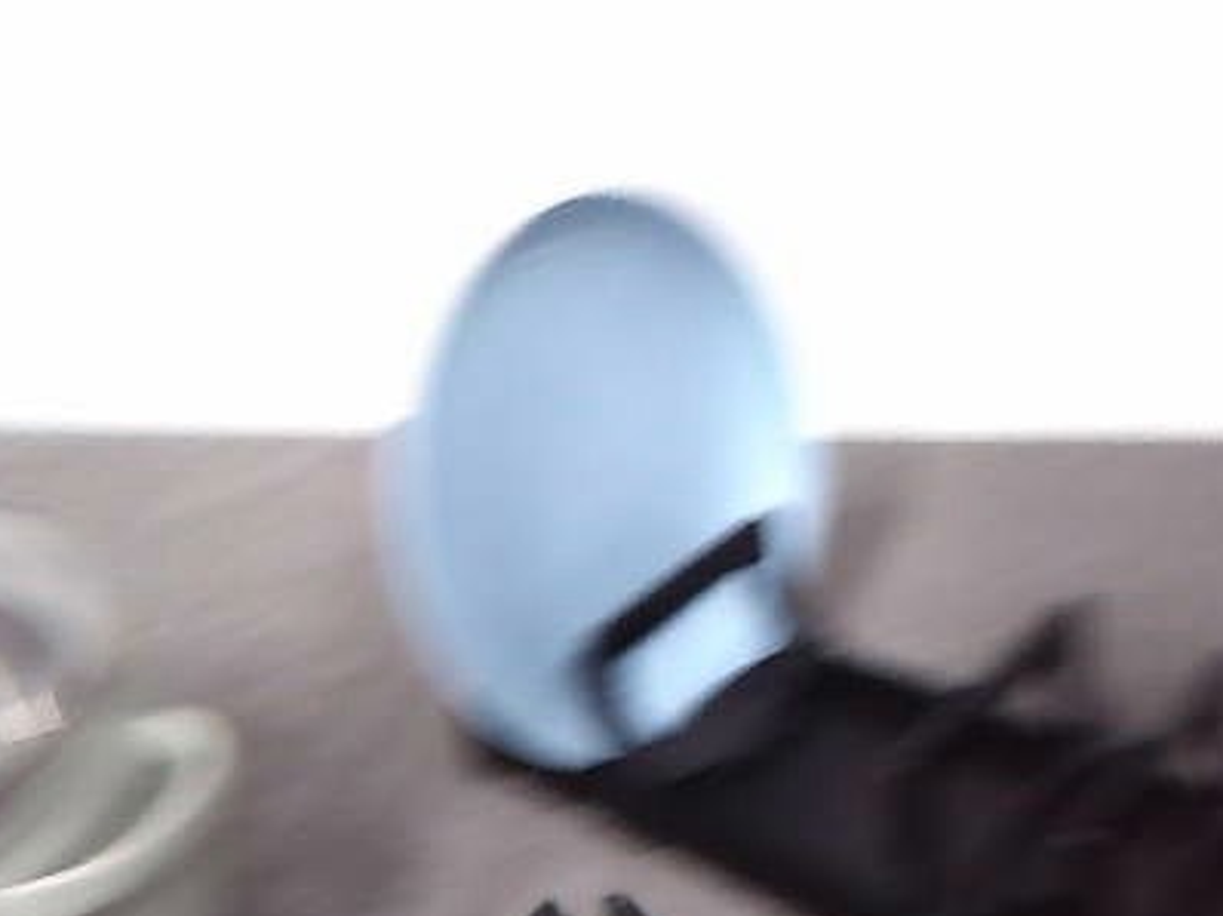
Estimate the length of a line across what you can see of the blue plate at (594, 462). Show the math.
True span: about 18.5 cm
Opposite edges: (504, 247), (684, 728)
Span in the image = sqrt((684 - 504)^2 + (728 - 247)^2) = 514 px
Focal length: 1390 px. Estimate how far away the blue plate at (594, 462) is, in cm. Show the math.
Distance = focal length * true span / span in the image = 1390 * 18.5 / 514 = 50.0 cm
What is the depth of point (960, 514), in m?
0.66
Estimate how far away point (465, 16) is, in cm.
69.2
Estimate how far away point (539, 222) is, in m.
0.47
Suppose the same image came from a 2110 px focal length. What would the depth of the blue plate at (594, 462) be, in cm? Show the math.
Distance = focal length * true span / span in the image = 2110 * 18.5 / 514 = 75.9 cm
